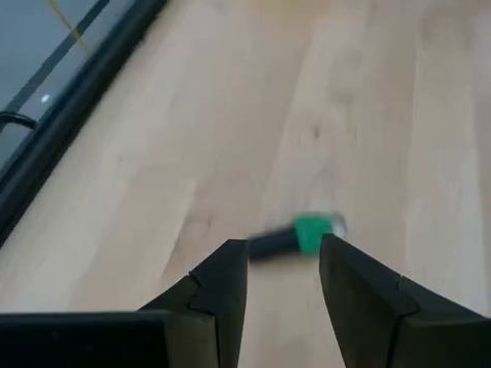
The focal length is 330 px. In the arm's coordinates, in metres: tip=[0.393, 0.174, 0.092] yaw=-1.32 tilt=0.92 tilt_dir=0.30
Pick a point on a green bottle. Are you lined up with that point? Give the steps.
Green bottle: pixel (309, 234)
Where the gripper would land, going straight down: (280, 310)
Gap right in the image ≈ 0.018 m
Gap up in the image ≈ 0.039 m
Image right, in the arm's axes = (cos(yaw), sin(yaw)) = (cos(-1.32), sin(-1.32)) = (0.248, -0.969)
Image up, in the arm's axes = (-sin(yaw), cos(yaw)) = (0.969, 0.248)
Move = gap right × image right + gap up × image up = 0.018 × (0.248, -0.969) + 0.039 × (0.969, 0.248) = (0.042, -0.008) m
Target = tip + move = (0.393, 0.174) + (0.042, -0.008) = (0.435, 0.166) m
Length of the move = √(0.042² + (-0.008)²) = 0.043 m
Lined up (within 0.02 m)? 0.043 ≥ 0.02, so no
